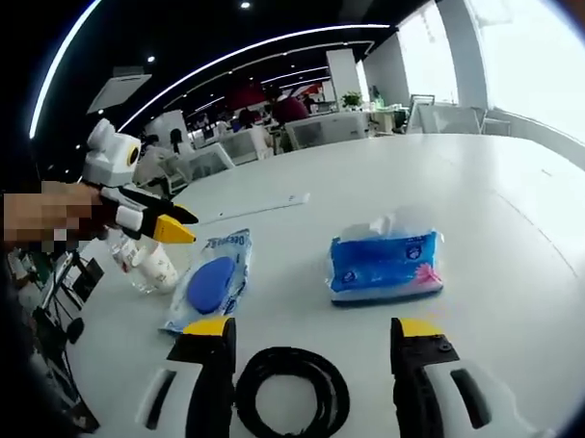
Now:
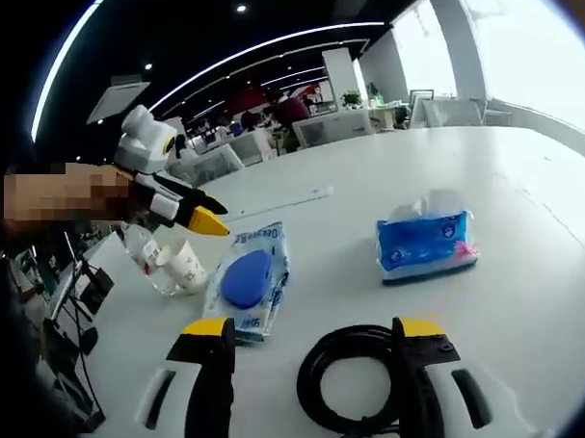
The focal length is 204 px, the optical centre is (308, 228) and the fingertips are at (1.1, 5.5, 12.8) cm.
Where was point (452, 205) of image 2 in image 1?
[421, 224]
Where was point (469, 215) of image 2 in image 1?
[439, 236]
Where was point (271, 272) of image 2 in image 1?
[231, 280]
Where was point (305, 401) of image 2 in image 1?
[241, 413]
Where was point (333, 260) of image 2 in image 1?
[292, 273]
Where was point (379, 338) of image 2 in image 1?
[309, 358]
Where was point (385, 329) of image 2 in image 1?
[309, 351]
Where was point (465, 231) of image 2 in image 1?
[433, 253]
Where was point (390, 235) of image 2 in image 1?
[344, 254]
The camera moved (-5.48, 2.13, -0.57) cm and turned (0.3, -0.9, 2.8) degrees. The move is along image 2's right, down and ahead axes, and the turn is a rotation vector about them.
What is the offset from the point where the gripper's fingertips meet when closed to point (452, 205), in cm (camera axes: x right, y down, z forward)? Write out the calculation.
Match in image 1: (421, 224)
Lens distortion: too large to triangulate
Estimated depth ≈ 22.4 cm
Right of the camera ≈ 19.4 cm
Down from the camera ≈ -3.1 cm
From the fingertips = (right, down, depth) − fingertips = (19.4, -3.1, 22.4) − (1.1, 5.5, 12.8) = (18.3, -8.6, 9.6) cm
Is that point where the fingertips would close? no
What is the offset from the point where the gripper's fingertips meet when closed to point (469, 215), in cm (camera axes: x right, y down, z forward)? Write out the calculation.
Match in image 1: (439, 236)
Lens distortion: too large to triangulate
Estimated depth ≈ 20.8 cm
Right of the camera ≈ 21.4 cm
Down from the camera ≈ -1.8 cm
From the fingertips = (right, down, depth) − fingertips = (21.4, -1.8, 20.8) − (1.1, 5.5, 12.8) = (20.3, -7.3, 8.0) cm
Is that point where the fingertips would close? no
